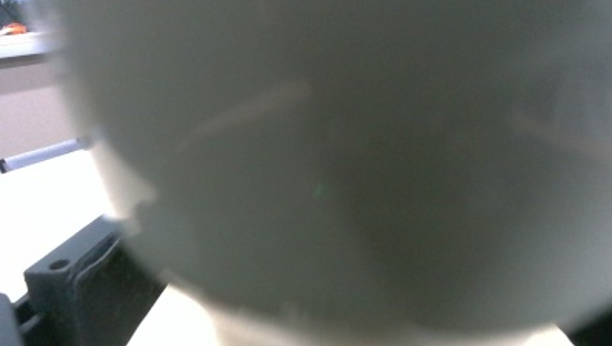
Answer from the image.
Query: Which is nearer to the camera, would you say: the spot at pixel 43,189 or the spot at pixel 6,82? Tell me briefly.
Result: Should be the spot at pixel 43,189.
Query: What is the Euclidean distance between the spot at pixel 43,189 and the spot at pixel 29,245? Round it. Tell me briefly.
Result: ~11 centimetres
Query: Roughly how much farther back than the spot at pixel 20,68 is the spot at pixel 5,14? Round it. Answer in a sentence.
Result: The spot at pixel 5,14 sits 24 centimetres further back.
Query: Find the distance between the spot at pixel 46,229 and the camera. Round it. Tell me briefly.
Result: About 30 centimetres.
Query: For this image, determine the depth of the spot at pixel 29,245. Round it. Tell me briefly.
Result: Close to 28 centimetres.
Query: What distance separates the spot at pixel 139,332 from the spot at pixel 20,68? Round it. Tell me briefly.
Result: roughly 150 centimetres
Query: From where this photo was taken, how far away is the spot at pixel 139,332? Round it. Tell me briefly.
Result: About 20 centimetres from the camera.
